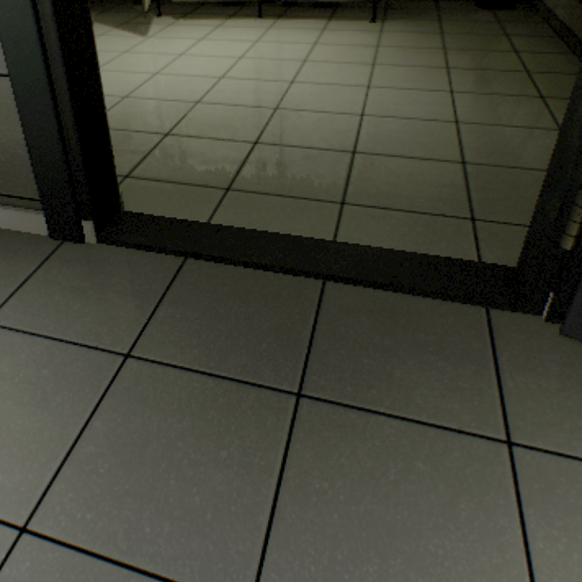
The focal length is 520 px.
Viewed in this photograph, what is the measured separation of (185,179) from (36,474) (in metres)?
1.44

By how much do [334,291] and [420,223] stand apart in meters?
0.56

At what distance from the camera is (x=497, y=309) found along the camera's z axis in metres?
1.76

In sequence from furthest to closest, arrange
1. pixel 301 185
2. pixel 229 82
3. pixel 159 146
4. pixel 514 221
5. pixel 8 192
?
pixel 229 82 → pixel 159 146 → pixel 301 185 → pixel 514 221 → pixel 8 192

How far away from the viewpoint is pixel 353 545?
120 cm

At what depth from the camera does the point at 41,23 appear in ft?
4.57

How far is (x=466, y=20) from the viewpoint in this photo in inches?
187

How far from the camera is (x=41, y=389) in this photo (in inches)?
55.7

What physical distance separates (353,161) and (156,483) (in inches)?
69.0

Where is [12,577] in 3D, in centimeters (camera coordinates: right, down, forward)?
(-56, 56, 108)

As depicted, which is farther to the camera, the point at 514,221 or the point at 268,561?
the point at 514,221

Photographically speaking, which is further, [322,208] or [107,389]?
[322,208]

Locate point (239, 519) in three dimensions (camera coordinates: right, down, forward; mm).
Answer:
(-120, 472, 1213)

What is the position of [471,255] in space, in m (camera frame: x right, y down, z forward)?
(0.63, -0.14, 1.97)

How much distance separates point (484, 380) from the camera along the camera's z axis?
5.07ft

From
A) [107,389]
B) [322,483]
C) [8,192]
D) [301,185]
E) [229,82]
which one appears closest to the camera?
[322,483]

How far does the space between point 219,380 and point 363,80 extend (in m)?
2.63

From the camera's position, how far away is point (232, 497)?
1.24 m

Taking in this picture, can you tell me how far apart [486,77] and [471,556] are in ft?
10.3

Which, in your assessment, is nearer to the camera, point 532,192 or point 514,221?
point 514,221

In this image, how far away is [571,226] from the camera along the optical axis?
150cm

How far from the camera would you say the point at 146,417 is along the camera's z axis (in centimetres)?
138

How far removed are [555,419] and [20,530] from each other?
4.18 feet
